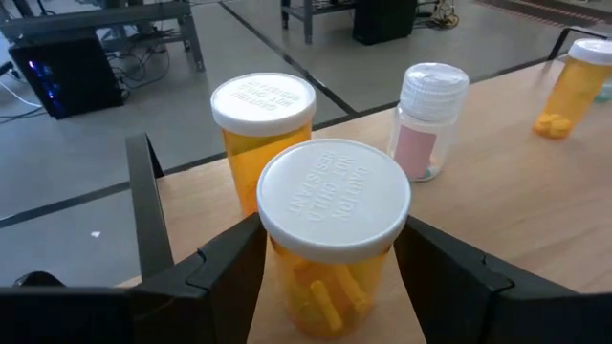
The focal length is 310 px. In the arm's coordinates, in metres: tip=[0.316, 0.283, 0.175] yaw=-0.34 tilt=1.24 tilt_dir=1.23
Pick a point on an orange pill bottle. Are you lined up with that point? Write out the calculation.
Orange pill bottle: pixel (335, 187)
Going straight down, the gripper lands at: (336, 228)
Gap right in the image ≈ -0.002 m
Gap up in the image ≈ -0.008 m, ignoring height (the point only appears above the landing spot because of the viewpoint)
Image right, in the arm's axes = (cos(yaw), sin(yaw)) = (cos(-0.34), sin(-0.34)) = (0.943, -0.333)
Image up, in the arm's axes = (-sin(yaw), cos(yaw)) = (0.333, 0.943)
Move = gap right * image right + gap up * image up = -0.002 * (0.943, -0.333) + (-0.008) * (0.333, 0.943) = (-0.005, -0.007) m
New position = tip + move = (0.316, 0.283) + (-0.005, -0.007) = (0.311, 0.276) m
Length of the move = sqrt((-0.005)^2 + (-0.007)^2) = 0.009 m
Lined up (within 0.02 m)? 0.009 < 0.02, so yes
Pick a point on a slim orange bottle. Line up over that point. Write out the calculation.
Slim orange bottle: pixel (264, 101)
Going straight down, the gripper lands at: (336, 228)
Gap right in the image ≈ -0.029 m
Gap up in the image ≈ 0.049 m
Image right, in the arm's axes = (cos(yaw), sin(yaw)) = (cos(-0.34), sin(-0.34)) = (0.943, -0.333)
Image up, in the arm's axes = (-sin(yaw), cos(yaw)) = (0.333, 0.943)
Move = gap right * image right + gap up * image up = -0.029 * (0.943, -0.333) + 0.049 * (0.333, 0.943) = (-0.011, 0.056) m
New position = tip + move = (0.316, 0.283) + (-0.011, 0.056) = (0.305, 0.339) m
Length of the move = sqrt((-0.011)^2 + 0.056^2) = 0.057 m
Lined up before the move (within 0.02 m)? 0.057 >= 0.02, so no
